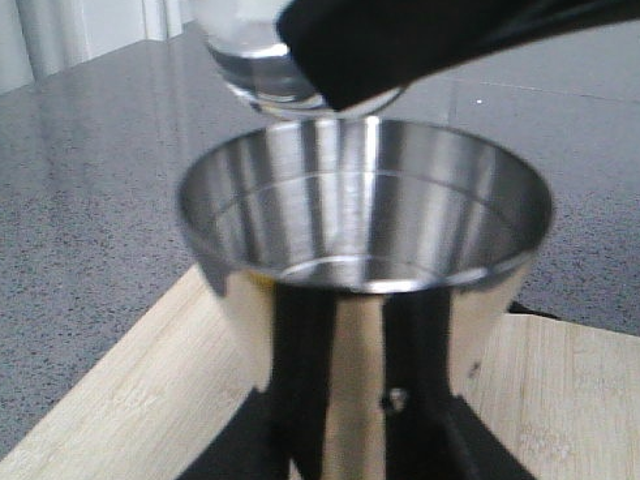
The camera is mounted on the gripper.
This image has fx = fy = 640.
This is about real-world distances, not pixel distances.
Euclidean the spot at 140,335–the spot at 14,145: 30 cm
direct distance the spot at 634,433–the spot at 205,459: 23 cm
depth reading for the spot at 205,459: 8 cm
the spot at 73,231 range from camera: 41 cm
direct distance the spot at 73,231–the spot at 127,50: 44 cm
